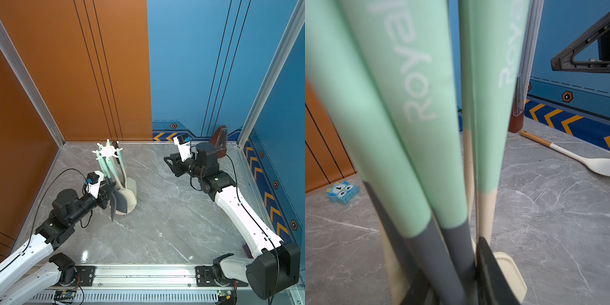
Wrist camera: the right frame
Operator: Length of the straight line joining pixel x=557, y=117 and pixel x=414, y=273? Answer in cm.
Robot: 84.9 cm
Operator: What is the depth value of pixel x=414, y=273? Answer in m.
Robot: 0.092 m
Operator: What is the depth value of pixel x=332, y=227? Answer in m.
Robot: 0.388 m
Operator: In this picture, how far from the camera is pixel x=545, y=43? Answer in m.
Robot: 0.712 m
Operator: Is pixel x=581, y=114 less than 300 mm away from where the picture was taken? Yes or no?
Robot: no
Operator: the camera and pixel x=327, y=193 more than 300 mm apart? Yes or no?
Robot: yes
